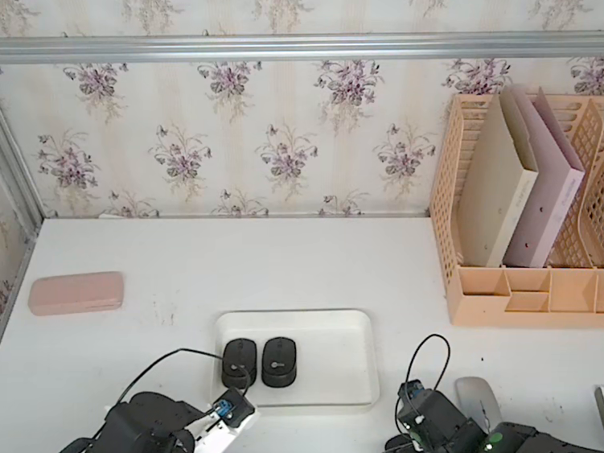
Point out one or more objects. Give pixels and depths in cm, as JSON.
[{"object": "black rounded wireless mouse", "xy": [278, 360], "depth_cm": 97.0}, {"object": "small black mouse with logo", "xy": [240, 361], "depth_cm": 97.9}, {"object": "pink folder", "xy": [560, 172], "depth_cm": 89.4}, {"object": "pink rectangular case", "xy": [104, 291], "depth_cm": 109.0}, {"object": "beige folder", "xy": [498, 168], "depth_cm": 102.5}, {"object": "peach desk file organizer", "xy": [593, 276], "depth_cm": 102.4}]
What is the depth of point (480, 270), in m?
1.03
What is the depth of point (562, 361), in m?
1.01
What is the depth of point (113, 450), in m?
0.52
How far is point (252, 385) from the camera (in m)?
0.97
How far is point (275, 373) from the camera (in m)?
0.96
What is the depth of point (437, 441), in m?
0.69
